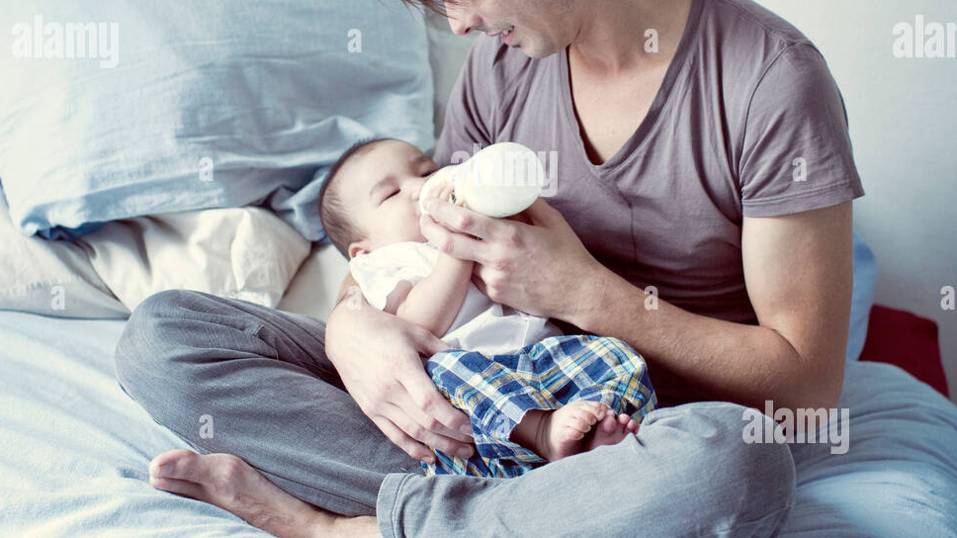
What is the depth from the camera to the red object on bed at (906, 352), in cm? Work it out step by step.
Opposite edges: (860, 354), (949, 393)
Real size across the line of sight ≈ 15.4 cm
Apparent size = √((949 − 860)² + (393 − 354)²) = 97 px
Focal length ≈ 1080 px
Distance from the camera = focal length × real size ÷ apparent size = 1080 × 15.4 ÷ 97 = 171.5 cm
